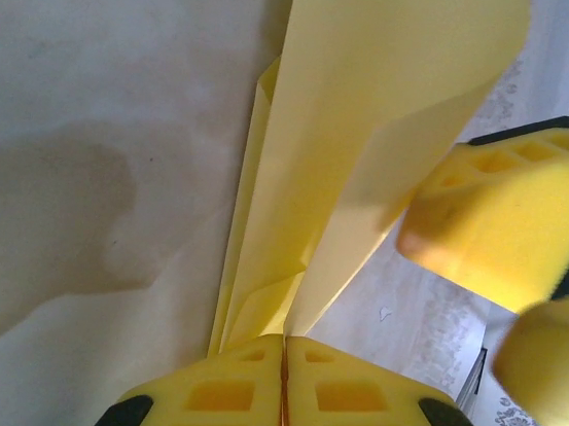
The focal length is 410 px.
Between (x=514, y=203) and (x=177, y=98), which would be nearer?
(x=177, y=98)

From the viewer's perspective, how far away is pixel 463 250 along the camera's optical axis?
0.333ft

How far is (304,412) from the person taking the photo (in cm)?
6.0

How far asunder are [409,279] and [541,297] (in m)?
0.09

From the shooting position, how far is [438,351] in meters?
0.32

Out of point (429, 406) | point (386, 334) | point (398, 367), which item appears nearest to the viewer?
point (429, 406)

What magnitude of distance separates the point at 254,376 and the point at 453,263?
60 mm

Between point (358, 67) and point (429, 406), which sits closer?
point (429, 406)

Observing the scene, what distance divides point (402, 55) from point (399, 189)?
0.04 meters

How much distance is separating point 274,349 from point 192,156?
4.1 centimetres

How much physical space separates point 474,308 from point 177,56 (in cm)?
44.4

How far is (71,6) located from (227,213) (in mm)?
46

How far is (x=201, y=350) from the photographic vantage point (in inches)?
3.44

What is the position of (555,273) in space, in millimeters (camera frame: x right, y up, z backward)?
(75, -17, -112)

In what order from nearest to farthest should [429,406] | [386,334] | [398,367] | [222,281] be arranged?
[429,406], [222,281], [386,334], [398,367]

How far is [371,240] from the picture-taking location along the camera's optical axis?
11.1 cm

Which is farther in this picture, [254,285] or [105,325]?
[254,285]

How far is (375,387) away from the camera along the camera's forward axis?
2.73 inches

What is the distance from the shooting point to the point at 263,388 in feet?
0.22

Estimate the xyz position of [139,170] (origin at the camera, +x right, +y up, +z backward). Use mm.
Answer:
(-24, 7, -66)

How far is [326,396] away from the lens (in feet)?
0.23

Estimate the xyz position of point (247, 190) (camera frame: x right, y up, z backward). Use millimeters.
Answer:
(-8, 5, -88)

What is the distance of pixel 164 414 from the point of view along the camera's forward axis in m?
0.06
